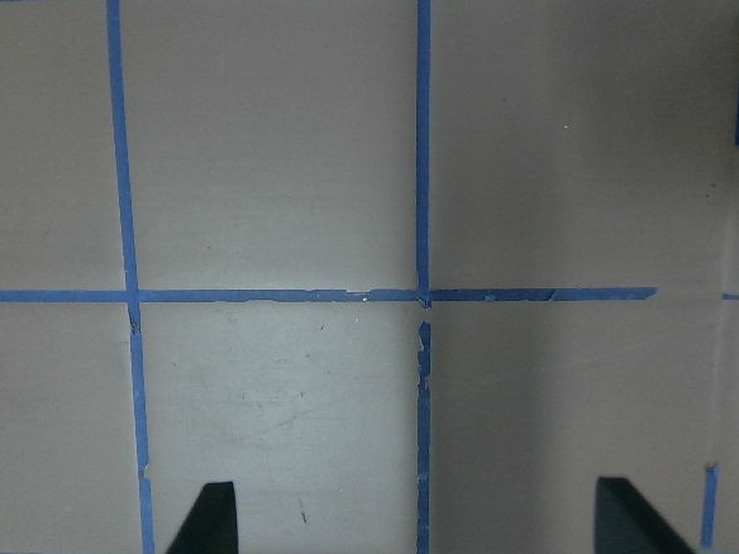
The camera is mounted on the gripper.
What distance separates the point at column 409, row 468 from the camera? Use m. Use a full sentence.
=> Along the camera's viewing axis, the point at column 409, row 468 is 0.499 m out.
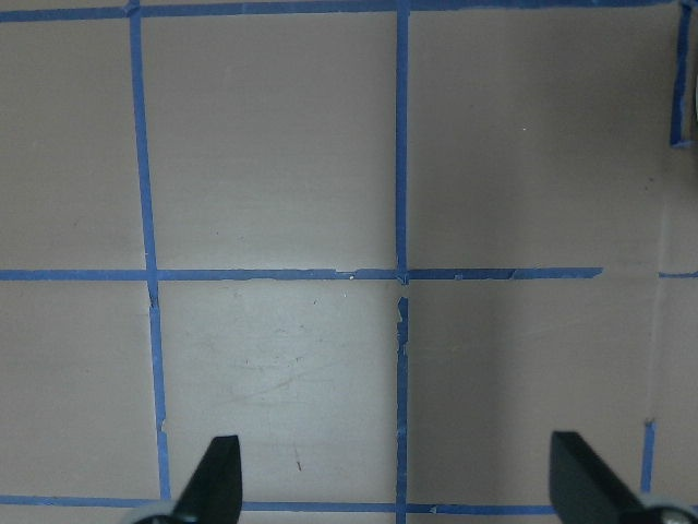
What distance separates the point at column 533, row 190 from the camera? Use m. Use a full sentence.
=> Along the camera's viewing axis, the point at column 533, row 190 is 0.465 m out.
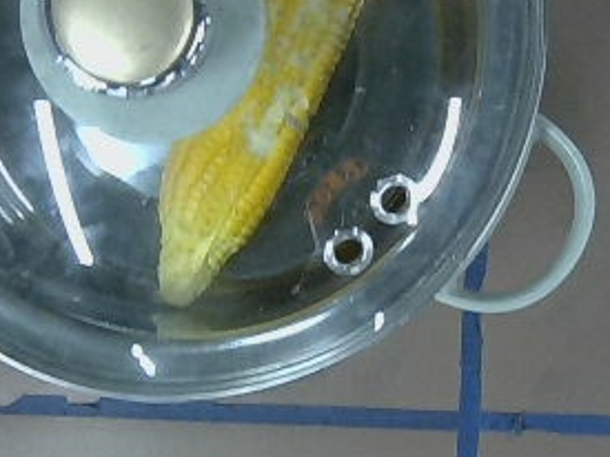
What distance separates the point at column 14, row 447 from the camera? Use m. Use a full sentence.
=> Along the camera's viewing axis, the point at column 14, row 447 is 0.496 m out.
